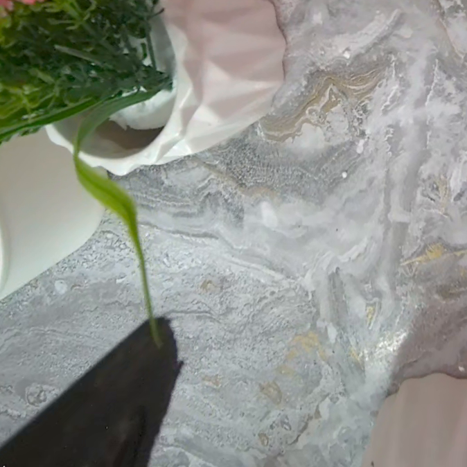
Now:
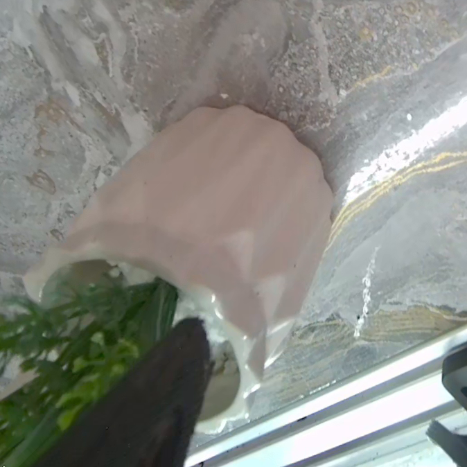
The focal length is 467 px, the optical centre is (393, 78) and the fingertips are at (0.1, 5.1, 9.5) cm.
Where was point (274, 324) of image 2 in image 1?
out of view
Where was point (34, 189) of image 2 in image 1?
[262, 396]
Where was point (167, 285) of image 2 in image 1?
out of view
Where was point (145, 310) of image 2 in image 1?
out of view
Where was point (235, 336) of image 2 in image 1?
out of view
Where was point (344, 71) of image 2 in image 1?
out of view
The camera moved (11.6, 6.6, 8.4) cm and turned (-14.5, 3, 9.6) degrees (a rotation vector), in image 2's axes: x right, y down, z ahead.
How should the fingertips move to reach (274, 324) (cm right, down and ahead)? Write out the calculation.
Match in image 1: out of view, so can't triangulate
Depth ≈ 15.9 cm
Right of the camera ≈ -4.1 cm
Down from the camera ≈ 7.8 cm
From the fingertips = (right, down, depth) − fingertips = (-4.1, 7.8, 15.9) − (0.1, 5.1, 9.5) = (-4.2, 2.7, 6.4) cm
Is that point where the fingertips would close? no
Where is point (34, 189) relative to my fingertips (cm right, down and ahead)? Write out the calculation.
Match in image 1: (262, 396)
Lens distortion: small
Without the rotation = (262, 396) rotated by (14.5, -3, -9.6) degrees = (293, 265)
Disparity in x = 293 − 34 = 259 px
Pixels from centre = 293 − 393 = -100 px
Depth = (focal length × move right − pixels from centre × move ahead) / disparity = (467 × 11.6 − (-100) × 8.4) / 259 = (5417.2 − (-840)) / 259 = 6257.2 / 259 = 24.2 cm
Right of the camera ≈ -18.7 cm
Down from the camera ≈ 5.4 cm
From the fingertips = (right, down, depth) − fingertips = (-18.7, 5.4, 24.2) − (0.1, 5.1, 9.5) = (-18.8, 0.3, 14.7) cm
Is that point where the fingertips would close? no
